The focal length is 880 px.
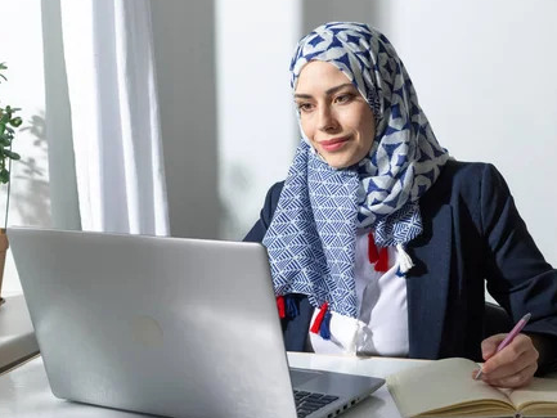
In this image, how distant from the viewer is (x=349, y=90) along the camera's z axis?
1716 mm

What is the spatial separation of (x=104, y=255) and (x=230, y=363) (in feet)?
0.65

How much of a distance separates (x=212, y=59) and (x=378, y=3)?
0.47 meters

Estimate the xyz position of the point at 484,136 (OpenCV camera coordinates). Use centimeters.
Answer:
(51, -18, 222)

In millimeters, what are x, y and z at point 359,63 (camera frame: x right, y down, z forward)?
(157, -281, 1718)

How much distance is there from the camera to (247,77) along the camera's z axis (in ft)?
7.81

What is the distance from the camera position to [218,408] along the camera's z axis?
106cm

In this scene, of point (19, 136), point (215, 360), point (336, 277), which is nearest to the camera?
point (215, 360)

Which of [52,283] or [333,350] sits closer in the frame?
[52,283]

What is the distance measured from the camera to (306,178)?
5.99 ft

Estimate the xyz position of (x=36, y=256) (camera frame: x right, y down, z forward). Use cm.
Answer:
(-31, 6, 112)

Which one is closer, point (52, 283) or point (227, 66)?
point (52, 283)

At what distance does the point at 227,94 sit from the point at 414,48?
51 cm

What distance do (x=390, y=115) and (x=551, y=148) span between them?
0.62 metres

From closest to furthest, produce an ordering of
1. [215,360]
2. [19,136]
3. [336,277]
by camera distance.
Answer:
[215,360] → [336,277] → [19,136]

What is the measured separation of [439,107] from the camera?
2.24 meters

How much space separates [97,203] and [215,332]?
1.06 meters

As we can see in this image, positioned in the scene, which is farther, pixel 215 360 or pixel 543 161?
pixel 543 161

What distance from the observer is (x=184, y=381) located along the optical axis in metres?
1.07

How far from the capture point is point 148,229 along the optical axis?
2144 mm

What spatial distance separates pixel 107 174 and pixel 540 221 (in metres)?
1.07

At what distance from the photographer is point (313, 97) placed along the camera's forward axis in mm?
1742

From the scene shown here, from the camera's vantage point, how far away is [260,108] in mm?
2375
